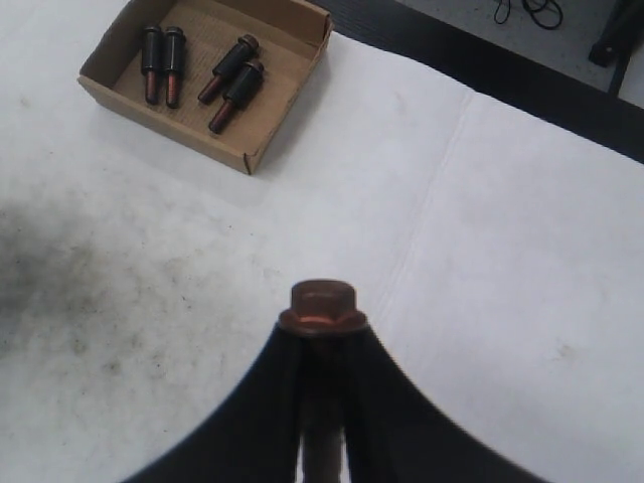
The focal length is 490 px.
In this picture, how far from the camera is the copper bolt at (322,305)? I'd say 4.5in.
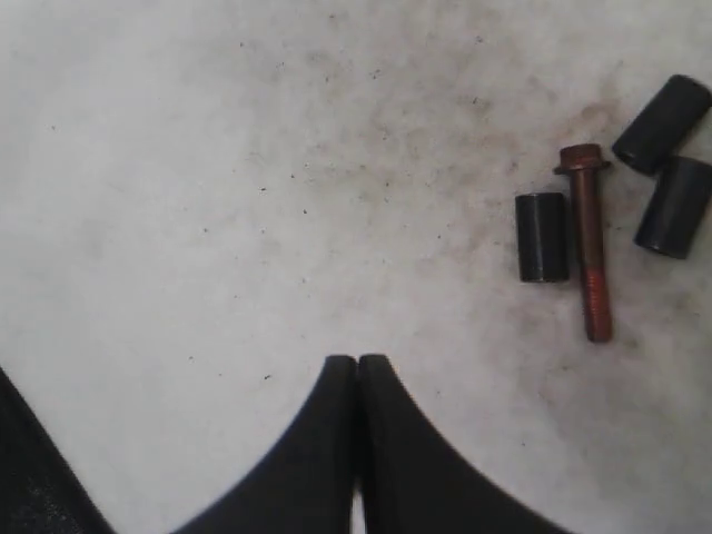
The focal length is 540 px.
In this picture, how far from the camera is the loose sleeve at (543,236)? I'd say 8.1in.
